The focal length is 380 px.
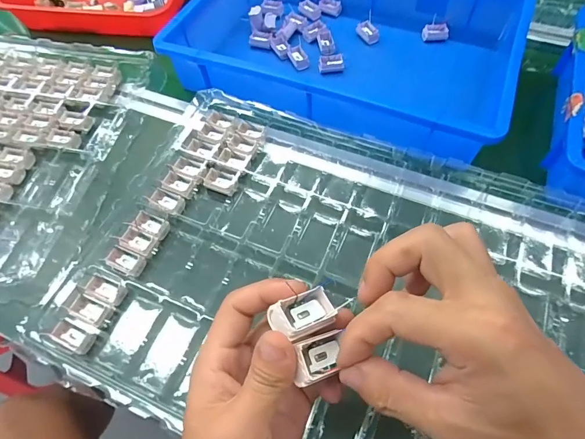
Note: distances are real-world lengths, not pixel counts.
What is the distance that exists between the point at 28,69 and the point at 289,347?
57.7 cm

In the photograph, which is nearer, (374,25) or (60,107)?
(60,107)

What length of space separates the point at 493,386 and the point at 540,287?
262mm

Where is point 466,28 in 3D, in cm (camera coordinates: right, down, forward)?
(26.1, -28.7, 57.4)

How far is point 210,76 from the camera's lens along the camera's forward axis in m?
0.51

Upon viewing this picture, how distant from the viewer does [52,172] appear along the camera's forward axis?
17.92 inches

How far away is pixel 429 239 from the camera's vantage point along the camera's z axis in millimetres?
182

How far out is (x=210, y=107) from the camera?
1.597ft

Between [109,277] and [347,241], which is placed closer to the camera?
[109,277]

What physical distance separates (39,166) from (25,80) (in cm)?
15.9

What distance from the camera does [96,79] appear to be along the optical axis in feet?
1.73

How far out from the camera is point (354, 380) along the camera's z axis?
0.623 feet

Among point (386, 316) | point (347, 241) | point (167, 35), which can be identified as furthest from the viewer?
point (167, 35)

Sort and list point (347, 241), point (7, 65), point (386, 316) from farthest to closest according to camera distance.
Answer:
point (7, 65)
point (347, 241)
point (386, 316)

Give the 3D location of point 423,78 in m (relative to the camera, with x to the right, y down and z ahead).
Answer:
(0.192, -0.206, 0.561)

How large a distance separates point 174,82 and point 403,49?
0.35m

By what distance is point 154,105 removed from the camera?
1.701 feet

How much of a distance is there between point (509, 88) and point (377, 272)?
348 mm

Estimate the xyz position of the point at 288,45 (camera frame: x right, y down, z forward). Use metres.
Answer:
(-0.007, -0.260, 0.572)

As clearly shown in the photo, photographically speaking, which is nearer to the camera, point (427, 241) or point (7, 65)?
point (427, 241)

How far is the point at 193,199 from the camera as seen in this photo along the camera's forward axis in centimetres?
43.7

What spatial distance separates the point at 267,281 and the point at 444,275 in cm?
9.6

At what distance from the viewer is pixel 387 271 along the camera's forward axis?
192 mm
